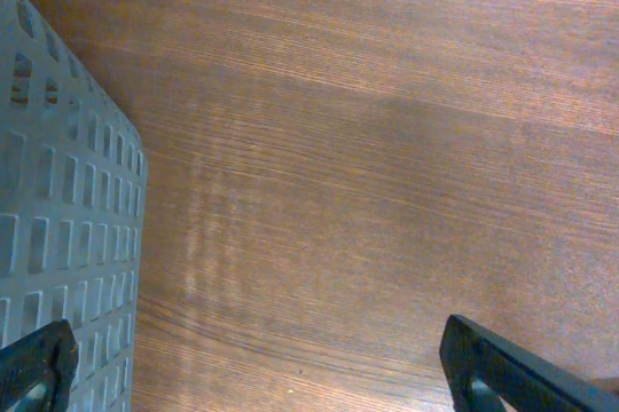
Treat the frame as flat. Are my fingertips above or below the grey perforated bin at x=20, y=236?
below
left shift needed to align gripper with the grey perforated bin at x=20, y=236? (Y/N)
Y
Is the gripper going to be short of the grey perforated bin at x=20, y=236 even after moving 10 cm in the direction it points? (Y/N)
N
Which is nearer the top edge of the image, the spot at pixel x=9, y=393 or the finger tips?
the finger tips
